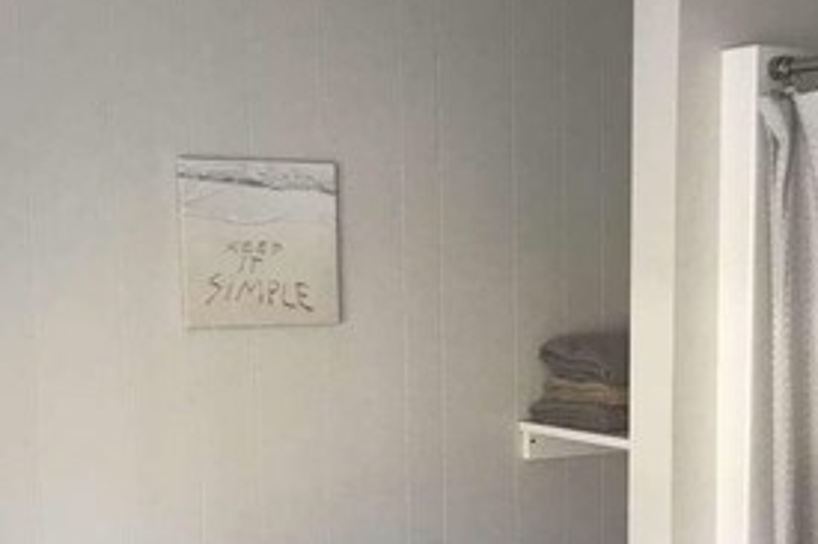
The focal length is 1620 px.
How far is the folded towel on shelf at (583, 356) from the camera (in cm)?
316.2
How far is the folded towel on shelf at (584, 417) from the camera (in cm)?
311.7
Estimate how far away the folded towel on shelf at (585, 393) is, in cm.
314.5
